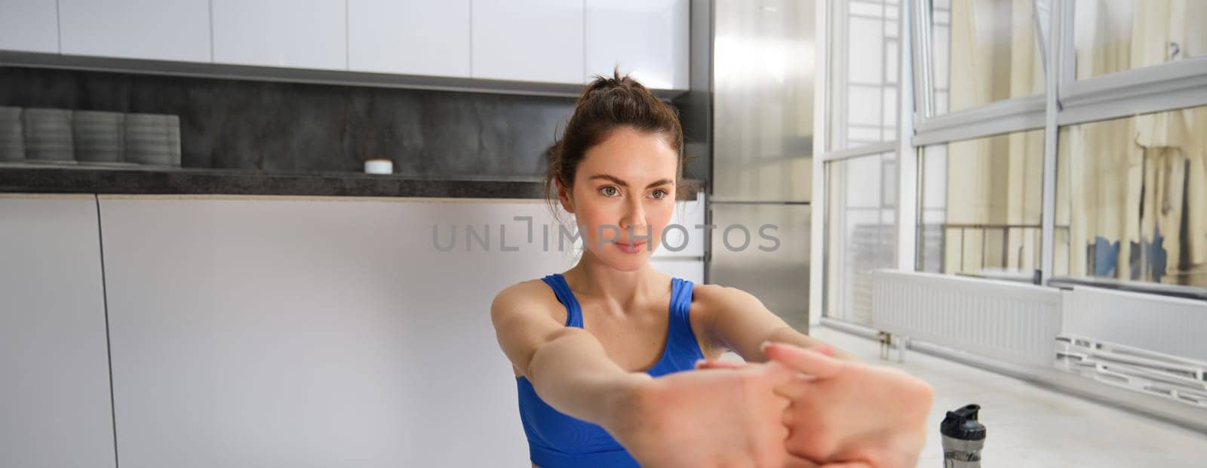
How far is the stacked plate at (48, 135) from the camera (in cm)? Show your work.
Edges: (48, 108), (48, 162)
True size ≈ 24.5 cm
Apparent size = 162 − 108 = 54 px
Focal length ≈ 620 px
Depth = focal length × true size / apparent size = 620 × 24.5 / 54 = 281.3 cm
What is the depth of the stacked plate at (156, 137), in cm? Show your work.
Edges: (124, 140), (180, 140)
True size ≈ 26.3 cm
Apparent size = 180 − 124 = 56 px
Depth = focal length × true size / apparent size = 620 × 26.3 / 56 = 291.2 cm
